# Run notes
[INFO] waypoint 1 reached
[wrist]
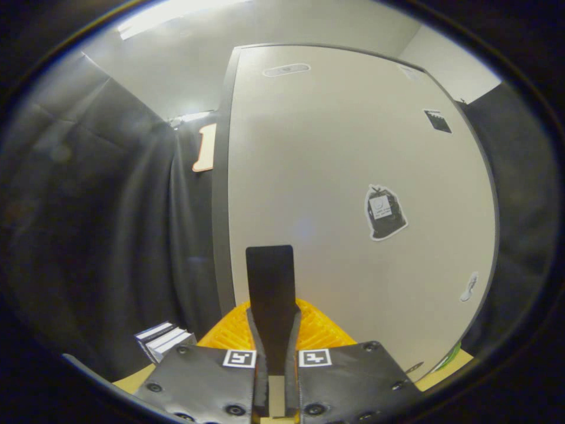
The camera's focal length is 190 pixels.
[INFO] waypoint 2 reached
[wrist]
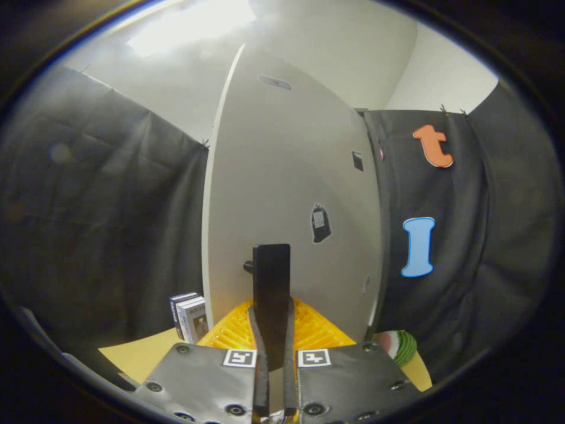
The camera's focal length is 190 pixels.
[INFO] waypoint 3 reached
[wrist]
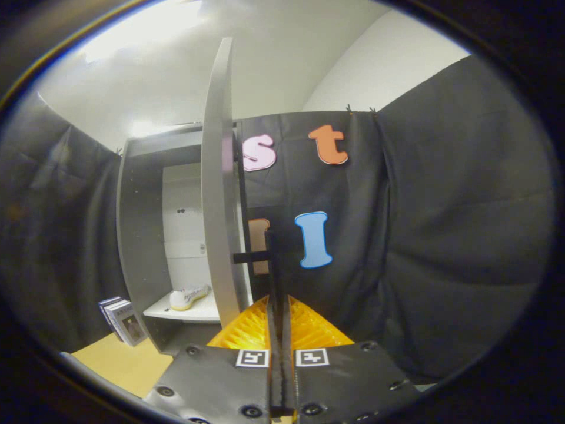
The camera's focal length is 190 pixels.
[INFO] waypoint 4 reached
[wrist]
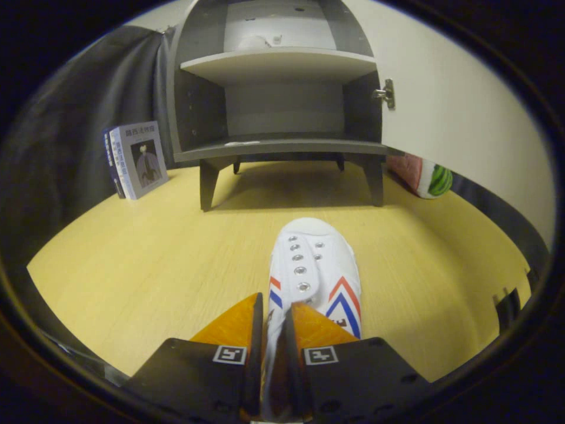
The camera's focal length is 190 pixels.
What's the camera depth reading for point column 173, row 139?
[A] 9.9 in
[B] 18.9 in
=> [A]
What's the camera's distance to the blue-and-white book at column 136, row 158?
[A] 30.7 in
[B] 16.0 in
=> [B]
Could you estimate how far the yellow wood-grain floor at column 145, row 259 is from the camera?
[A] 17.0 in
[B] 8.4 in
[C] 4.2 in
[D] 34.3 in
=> [B]
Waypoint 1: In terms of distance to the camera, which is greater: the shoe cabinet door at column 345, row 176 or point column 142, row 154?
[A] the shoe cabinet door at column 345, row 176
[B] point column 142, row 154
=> [B]
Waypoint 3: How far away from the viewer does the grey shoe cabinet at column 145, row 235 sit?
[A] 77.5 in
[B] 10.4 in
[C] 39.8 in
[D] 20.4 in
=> [D]
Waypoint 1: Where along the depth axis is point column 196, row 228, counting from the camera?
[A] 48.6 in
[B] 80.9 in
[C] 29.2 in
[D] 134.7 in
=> [C]
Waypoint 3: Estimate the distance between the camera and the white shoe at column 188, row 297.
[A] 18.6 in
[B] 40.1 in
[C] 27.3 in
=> [A]
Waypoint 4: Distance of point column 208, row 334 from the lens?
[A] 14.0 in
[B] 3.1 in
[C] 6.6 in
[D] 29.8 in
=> [B]
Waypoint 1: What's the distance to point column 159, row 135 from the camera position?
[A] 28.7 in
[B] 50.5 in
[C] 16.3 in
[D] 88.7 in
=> [A]
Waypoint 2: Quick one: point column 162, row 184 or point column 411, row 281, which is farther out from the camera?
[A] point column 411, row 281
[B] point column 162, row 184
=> [B]
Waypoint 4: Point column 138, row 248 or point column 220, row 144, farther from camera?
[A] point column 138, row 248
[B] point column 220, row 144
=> [B]
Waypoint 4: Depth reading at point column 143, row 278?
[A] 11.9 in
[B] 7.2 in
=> [B]
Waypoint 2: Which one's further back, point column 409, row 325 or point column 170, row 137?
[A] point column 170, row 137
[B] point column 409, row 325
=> [A]
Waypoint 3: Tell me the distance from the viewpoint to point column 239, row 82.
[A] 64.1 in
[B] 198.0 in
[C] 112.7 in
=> [A]
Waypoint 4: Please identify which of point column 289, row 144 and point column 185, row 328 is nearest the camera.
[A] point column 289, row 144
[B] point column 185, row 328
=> [B]
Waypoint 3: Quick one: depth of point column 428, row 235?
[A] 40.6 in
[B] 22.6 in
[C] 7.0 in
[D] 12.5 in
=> [B]
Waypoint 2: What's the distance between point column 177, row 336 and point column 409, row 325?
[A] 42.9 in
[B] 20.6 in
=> [A]
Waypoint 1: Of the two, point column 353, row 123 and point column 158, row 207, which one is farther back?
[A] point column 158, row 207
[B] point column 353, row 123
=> [A]
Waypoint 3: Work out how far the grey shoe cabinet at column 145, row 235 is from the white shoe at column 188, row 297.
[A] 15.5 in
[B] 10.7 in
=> [B]
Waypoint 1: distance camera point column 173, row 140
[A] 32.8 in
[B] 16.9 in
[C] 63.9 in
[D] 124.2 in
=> [A]
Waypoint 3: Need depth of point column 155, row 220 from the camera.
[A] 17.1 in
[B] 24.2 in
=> [B]
